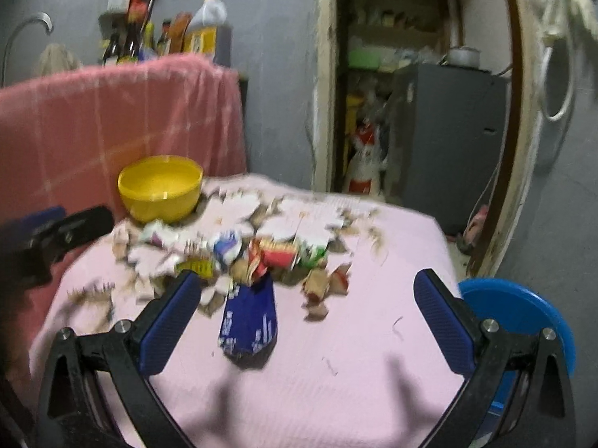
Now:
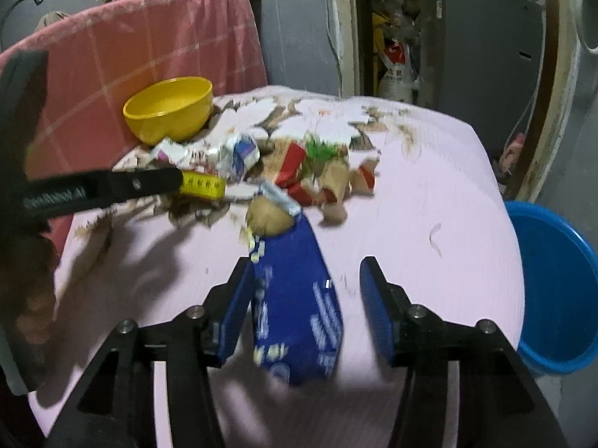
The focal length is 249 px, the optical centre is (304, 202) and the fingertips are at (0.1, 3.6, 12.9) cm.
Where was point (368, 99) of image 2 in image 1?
[342, 199]
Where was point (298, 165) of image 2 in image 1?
[285, 268]
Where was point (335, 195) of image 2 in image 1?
[319, 297]
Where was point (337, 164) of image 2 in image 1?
[319, 272]
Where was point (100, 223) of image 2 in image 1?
[97, 294]
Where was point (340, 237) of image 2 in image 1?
[322, 330]
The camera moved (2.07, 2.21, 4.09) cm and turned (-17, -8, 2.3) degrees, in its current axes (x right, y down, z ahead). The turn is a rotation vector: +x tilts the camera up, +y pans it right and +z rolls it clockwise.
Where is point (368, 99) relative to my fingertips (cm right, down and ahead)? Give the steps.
Same point in image 1: (342, 199)
Lens distortion: too large to triangulate
Depth ≈ 30.9 cm
Right of the camera ≈ 8.7 cm
Down from the camera ≈ -14.0 cm
Offset = (right, down, depth) - fingertips = (8.7, -14.0, 30.9) - (0.1, 3.6, 12.9) = (8.6, -17.6, 18.0) cm
Between the fingers? no
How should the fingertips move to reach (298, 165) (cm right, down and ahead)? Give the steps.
Same point in image 1: (285, 268)
Lens distortion: too large to triangulate
Depth ≈ 19.4 cm
Right of the camera = (x - centre x) * depth / focal length = (298 - 304) * 19.4 / 249 = -0.5 cm
Down from the camera = (y - centre y) * depth / focal length = (165 - 202) * 19.4 / 249 = -2.9 cm
Offset = (right, down, depth) - fingertips = (-0.5, -2.9, 19.4) - (0.1, 3.6, 12.9) = (-0.6, -6.5, 6.5) cm
Between the fingers? no
